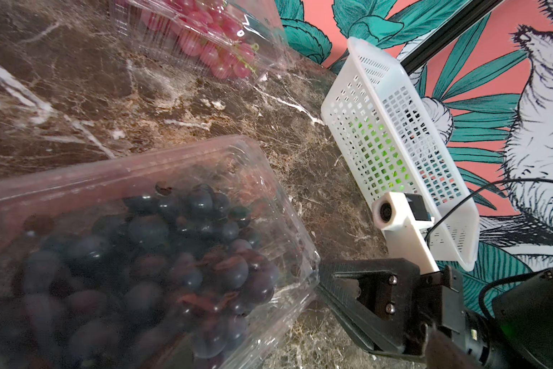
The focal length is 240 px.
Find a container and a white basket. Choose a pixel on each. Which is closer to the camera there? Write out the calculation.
Container: pixel (225, 39), depth: about 22.9 cm
White basket: pixel (375, 115), depth: about 32.6 cm
Depths: 22.9 < 32.6
Closer: container
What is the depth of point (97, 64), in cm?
19.5
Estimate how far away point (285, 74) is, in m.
0.39
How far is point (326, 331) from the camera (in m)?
0.26
